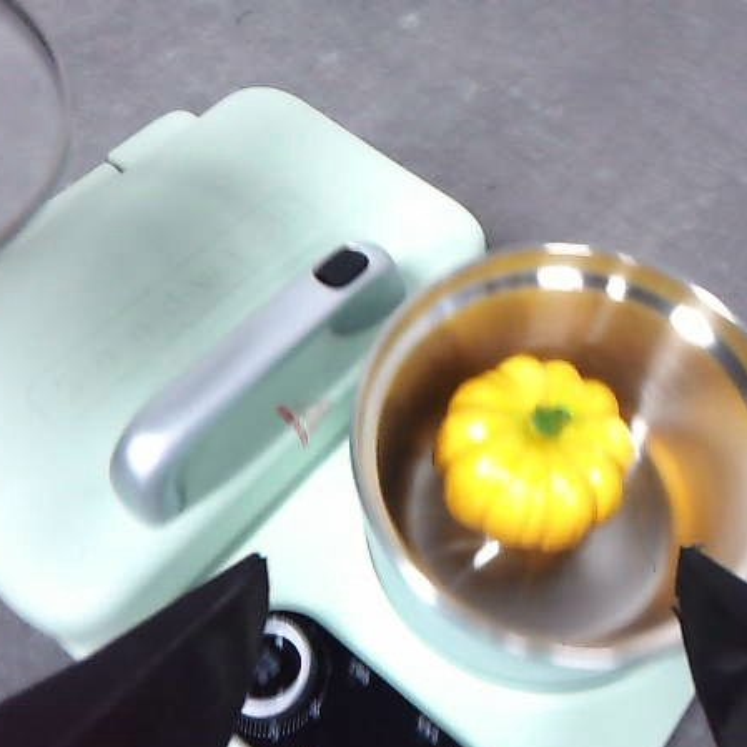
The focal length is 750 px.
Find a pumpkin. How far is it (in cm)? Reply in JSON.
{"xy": [534, 450], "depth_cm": 29.2}
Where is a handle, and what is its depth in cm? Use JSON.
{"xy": [240, 390], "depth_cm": 27.5}
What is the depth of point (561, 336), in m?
0.315
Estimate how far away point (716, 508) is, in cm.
28.4
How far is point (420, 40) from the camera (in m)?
0.557
